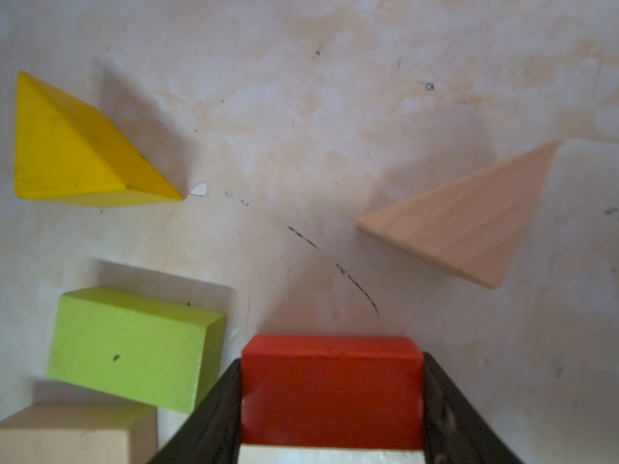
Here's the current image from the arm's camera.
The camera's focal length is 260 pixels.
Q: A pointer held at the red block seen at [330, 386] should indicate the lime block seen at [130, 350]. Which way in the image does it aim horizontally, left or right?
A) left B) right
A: A)
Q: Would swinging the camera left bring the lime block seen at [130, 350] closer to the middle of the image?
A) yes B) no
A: A)
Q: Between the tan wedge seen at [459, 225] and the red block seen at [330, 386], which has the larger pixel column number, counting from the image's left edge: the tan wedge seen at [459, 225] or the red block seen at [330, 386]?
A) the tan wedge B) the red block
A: A)
